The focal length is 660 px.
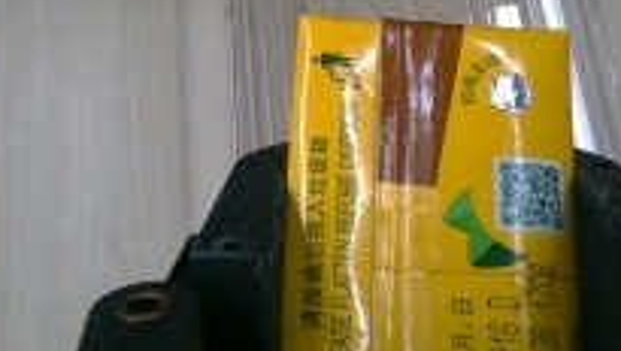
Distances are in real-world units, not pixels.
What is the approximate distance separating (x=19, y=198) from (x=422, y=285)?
0.30 metres

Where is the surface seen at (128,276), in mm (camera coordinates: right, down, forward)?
(-84, 47, 315)

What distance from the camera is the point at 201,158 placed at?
0.33 m

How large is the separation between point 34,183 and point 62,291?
2.18 inches

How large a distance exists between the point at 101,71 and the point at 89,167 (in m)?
0.05

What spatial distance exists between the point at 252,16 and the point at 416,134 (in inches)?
11.50

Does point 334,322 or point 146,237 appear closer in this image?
point 334,322

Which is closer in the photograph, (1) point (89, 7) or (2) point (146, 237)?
(2) point (146, 237)

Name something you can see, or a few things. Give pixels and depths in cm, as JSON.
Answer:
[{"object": "juice carton", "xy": [428, 267], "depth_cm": 7.1}]

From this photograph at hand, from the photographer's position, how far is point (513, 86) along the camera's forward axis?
0.248ft

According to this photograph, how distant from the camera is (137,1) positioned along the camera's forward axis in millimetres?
355

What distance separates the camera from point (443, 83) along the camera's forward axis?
7.6 cm

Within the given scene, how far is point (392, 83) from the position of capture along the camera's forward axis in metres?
0.08

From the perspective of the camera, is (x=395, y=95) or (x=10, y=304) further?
(x=10, y=304)

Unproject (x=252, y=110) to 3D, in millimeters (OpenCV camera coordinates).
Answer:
(-29, -33, 337)

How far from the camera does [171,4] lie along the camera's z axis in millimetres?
355

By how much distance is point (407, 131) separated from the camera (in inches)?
2.94

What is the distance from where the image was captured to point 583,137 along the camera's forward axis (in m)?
0.33
